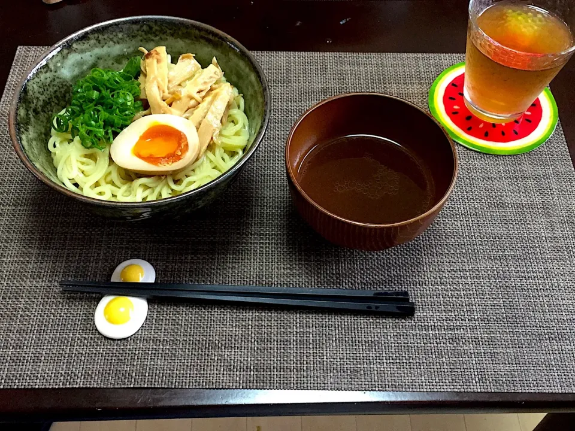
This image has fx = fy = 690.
(1) Estimate the distance from the camera to the brown lacquer bowl located at <369, 172>. Use a full sentence.
Solution: From the viewpoint of this photo, the brown lacquer bowl located at <369, 172> is 48.3 centimeters away.
(2) I need the actual distance from the spot at pixel <302, 272> to the pair of chopsticks located at <259, 297>, not the on-screen one. Use a full sentence.
Solution: The direct distance between the spot at pixel <302, 272> and the pair of chopsticks located at <259, 297> works out to 3.6 centimeters.
(3) If you measured straight from the watermelon-shaped coaster located at <486, 130> to the spot at pixel <475, 312> with a ruler, what would you get? Use a full sentence.
Solution: Going straight from the watermelon-shaped coaster located at <486, 130> to the spot at pixel <475, 312> covers 16.0 centimeters.
(4) how about the watermelon-shaped coaster, is it farther than 40 centimeters from the camera
(Y/N)
Solution: Y
(5) Can you tell how far the black chopstick located at <252, 300> is from the camera? Use a full sentence.
Solution: The black chopstick located at <252, 300> lies at roughly 45.0 centimeters from the camera.
(6) How far apart, point to point, are the black chopstick located at <252, 300> and the dark green speckled bowl located at <115, 55>? Use a full sentence.
Solution: Between the black chopstick located at <252, 300> and the dark green speckled bowl located at <115, 55>, the distance is 21.0 centimeters.
(7) What's the spatial distance between the brown lacquer bowl located at <369, 172> and the spot at pixel <334, 272>? Use a full sentence.
Solution: distance from the brown lacquer bowl located at <369, 172> to the spot at pixel <334, 272> is roughly 7.5 centimeters
